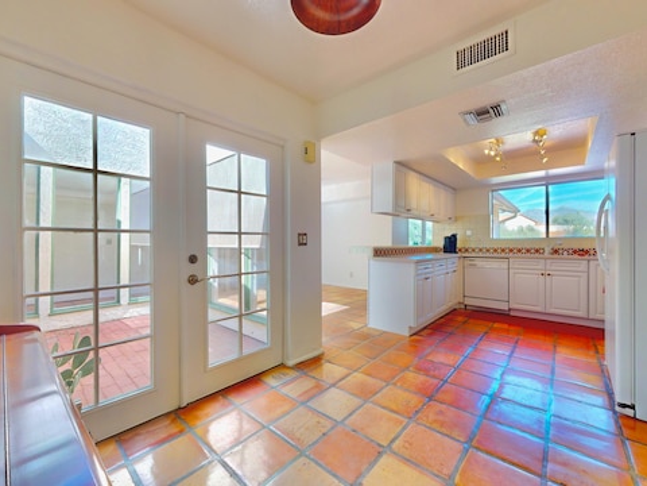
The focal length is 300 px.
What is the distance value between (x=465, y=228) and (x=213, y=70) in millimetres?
4434

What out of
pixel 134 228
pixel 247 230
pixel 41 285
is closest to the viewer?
pixel 41 285

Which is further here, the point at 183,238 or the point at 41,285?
the point at 183,238

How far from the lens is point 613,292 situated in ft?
6.37

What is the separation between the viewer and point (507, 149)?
3631 millimetres

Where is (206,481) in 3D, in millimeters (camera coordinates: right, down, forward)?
(-514, 1041, 1284)

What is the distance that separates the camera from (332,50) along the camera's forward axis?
75.0 inches

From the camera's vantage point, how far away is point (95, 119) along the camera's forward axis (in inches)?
59.0

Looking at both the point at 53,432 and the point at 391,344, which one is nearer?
the point at 53,432

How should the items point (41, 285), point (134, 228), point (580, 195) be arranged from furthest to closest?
point (580, 195), point (134, 228), point (41, 285)

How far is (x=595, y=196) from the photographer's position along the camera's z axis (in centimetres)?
402

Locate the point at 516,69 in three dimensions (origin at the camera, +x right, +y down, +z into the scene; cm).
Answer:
(108, -97, 168)

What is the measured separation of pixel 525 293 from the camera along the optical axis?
4.00 m

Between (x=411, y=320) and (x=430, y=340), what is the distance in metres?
0.27

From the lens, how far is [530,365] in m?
2.49

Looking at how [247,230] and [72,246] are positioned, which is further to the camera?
[247,230]

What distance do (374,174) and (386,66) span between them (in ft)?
5.44

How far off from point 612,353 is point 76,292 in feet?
10.7

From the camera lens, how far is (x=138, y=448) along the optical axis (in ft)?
4.79

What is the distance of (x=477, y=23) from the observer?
169cm

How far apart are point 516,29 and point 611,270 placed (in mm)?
1651

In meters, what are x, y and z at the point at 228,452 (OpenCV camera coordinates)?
(-0.47, 1.03, 1.45)

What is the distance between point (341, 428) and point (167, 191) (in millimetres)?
1699
